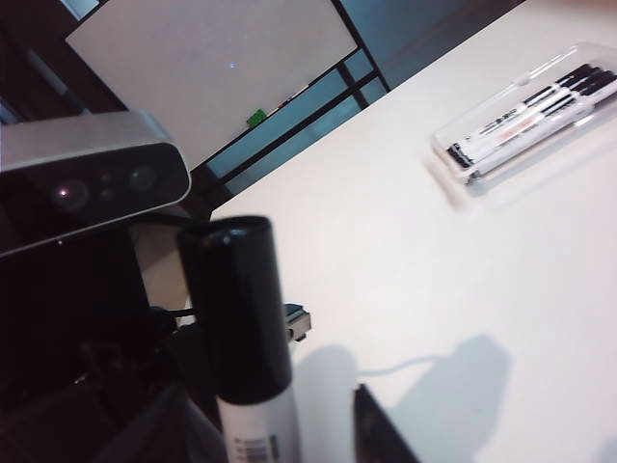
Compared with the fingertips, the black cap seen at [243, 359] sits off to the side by 3 millimeters left.
